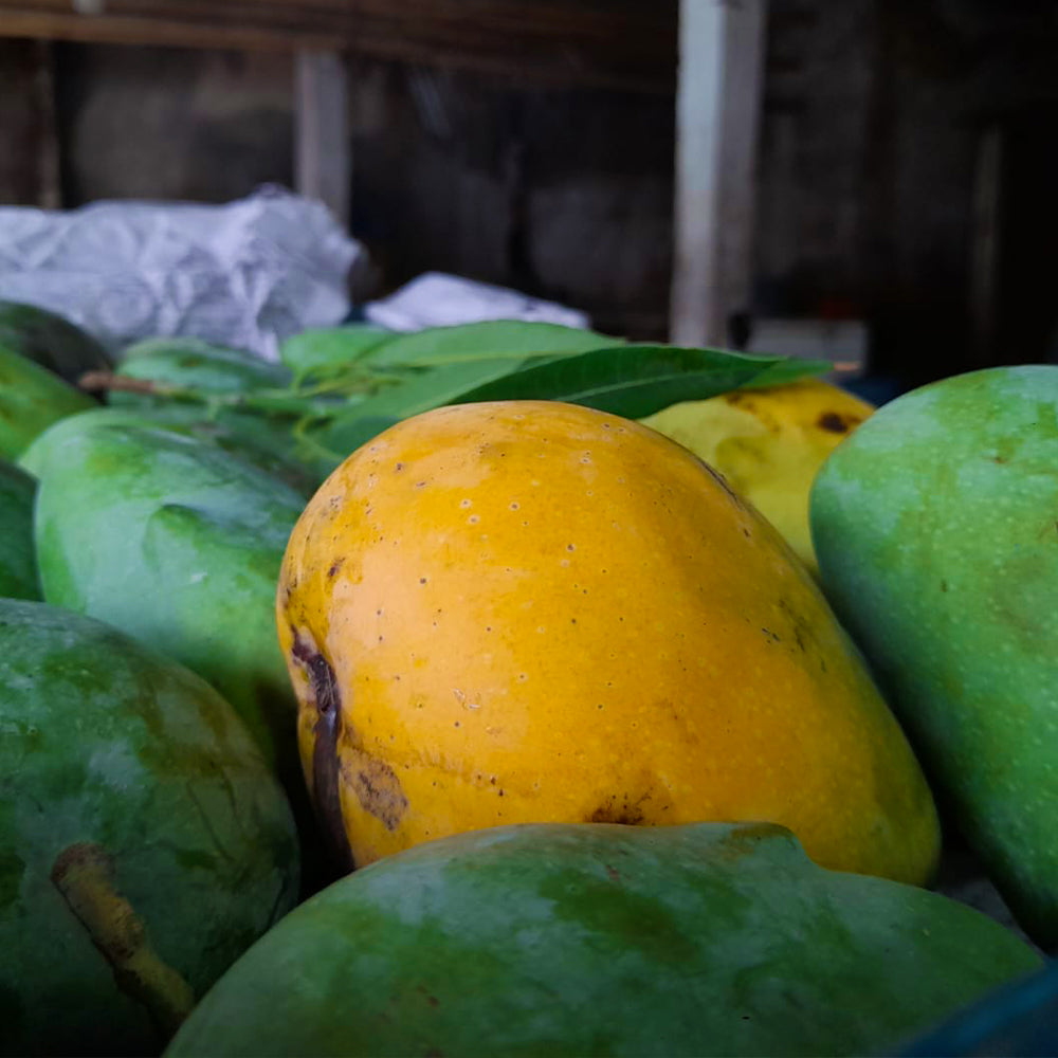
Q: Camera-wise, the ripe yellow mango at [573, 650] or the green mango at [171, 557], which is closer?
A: ripe yellow mango
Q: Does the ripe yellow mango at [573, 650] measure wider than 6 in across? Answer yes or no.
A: no
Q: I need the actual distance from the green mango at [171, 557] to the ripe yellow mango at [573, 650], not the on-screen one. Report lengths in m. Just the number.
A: 0.112
